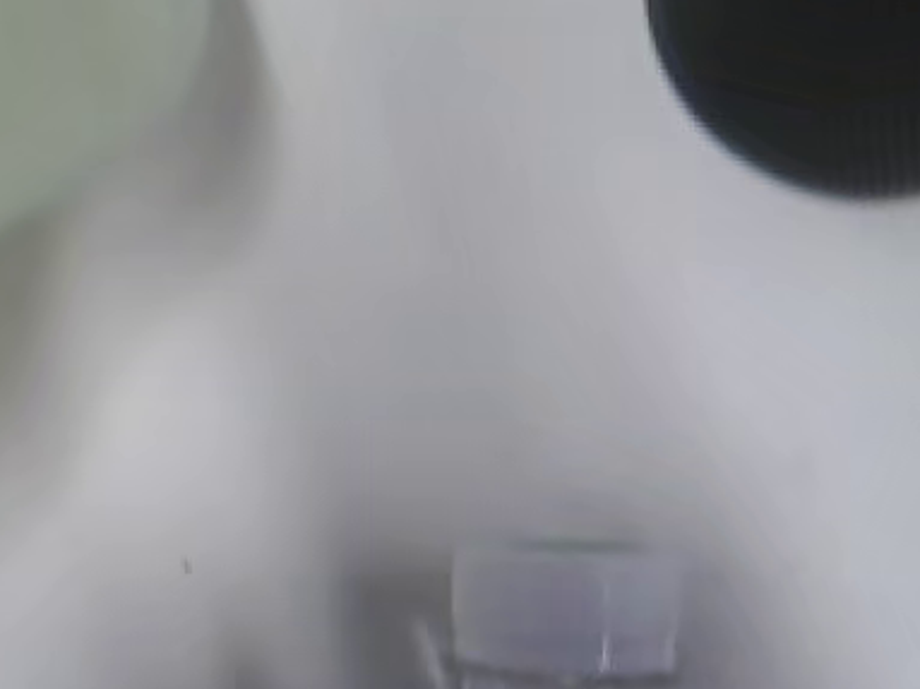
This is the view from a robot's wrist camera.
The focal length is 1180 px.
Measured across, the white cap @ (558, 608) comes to 2.2 centimetres.
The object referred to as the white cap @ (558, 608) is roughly 4.0 centimetres long.
